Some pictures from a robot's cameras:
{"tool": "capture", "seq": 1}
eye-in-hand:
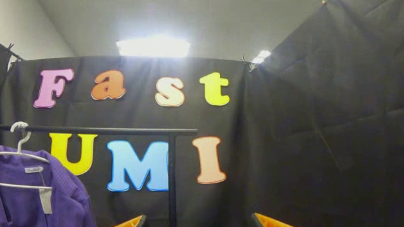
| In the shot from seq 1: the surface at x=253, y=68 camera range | 1423 millimeters. |
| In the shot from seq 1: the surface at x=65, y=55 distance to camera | 2443 millimeters. |
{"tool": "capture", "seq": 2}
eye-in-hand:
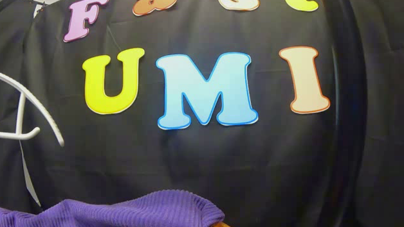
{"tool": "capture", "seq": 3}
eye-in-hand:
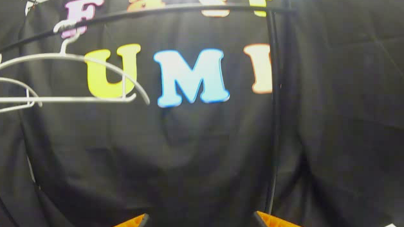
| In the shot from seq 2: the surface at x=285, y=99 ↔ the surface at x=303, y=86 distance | 98 millimeters. |
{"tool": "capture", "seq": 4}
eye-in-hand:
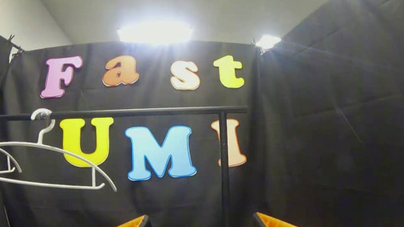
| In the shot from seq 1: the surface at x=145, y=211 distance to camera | 937 millimeters. |
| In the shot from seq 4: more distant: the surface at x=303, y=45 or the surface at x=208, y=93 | The surface at x=208, y=93. |
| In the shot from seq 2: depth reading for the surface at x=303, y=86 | 719 millimeters. |
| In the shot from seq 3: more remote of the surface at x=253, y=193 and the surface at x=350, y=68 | The surface at x=253, y=193. |
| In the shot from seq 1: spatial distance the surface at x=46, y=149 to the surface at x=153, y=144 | 673 millimeters. |
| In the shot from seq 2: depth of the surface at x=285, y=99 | 723 millimeters. |
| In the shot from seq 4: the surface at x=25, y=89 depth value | 970 millimeters. |
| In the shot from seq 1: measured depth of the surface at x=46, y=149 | 952 millimeters. |
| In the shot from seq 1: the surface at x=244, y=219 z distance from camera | 1008 millimeters. |
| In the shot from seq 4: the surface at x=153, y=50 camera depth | 1287 millimeters. |
